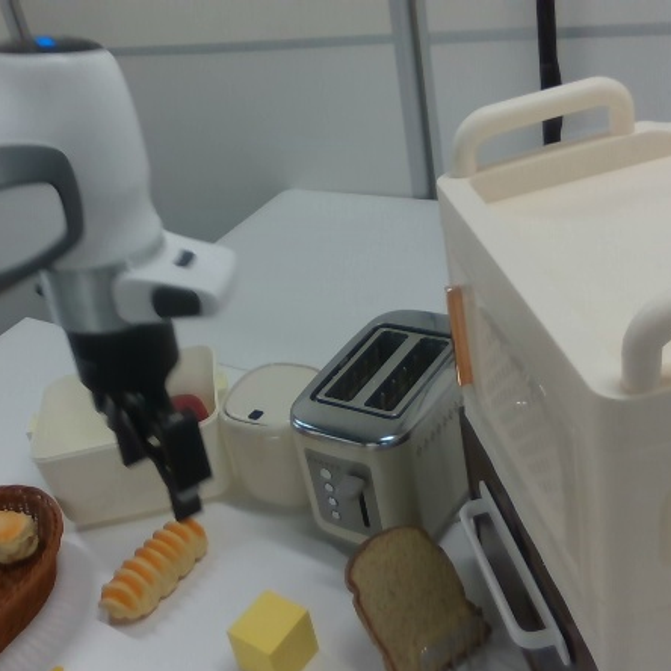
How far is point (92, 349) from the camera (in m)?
0.61
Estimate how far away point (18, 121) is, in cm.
51.0
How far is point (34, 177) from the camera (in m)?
0.51
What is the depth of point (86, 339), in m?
0.62
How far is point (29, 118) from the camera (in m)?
0.51
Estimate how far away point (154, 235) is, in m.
0.60
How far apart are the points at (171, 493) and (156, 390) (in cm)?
8.1
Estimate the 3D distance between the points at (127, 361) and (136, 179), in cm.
12.4
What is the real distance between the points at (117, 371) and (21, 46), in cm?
21.4
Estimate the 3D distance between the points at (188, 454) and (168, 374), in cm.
5.8
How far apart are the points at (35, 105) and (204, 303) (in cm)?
15.5
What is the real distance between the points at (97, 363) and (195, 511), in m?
0.14
